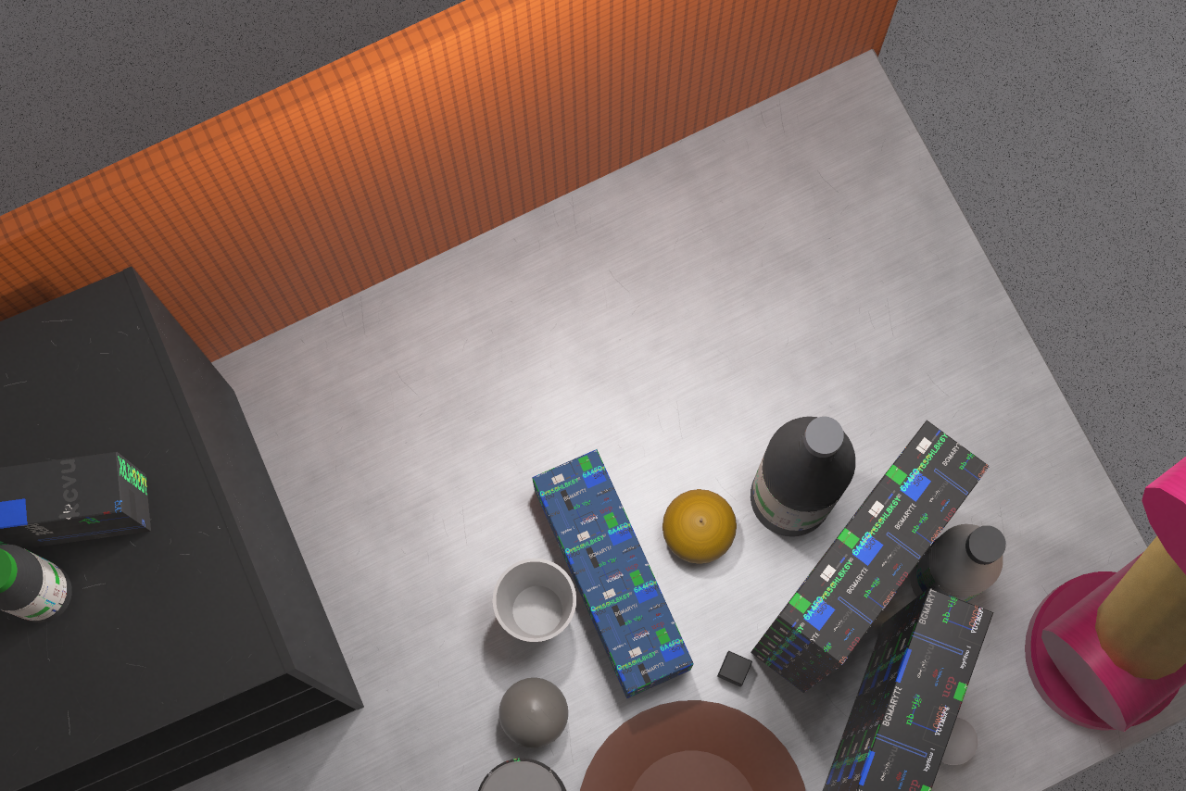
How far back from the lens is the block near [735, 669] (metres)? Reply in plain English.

The block near [735, 669] has a depth from the camera of 1.90 m.

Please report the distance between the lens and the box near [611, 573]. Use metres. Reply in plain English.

The distance between the lens and the box near [611, 573] is 1.87 m.

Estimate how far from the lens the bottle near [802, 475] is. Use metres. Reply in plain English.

The estimated depth of the bottle near [802, 475] from the camera is 1.73 m.

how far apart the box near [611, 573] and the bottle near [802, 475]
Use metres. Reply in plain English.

The real-world distance between the box near [611, 573] and the bottle near [802, 475] is approximately 0.22 m.

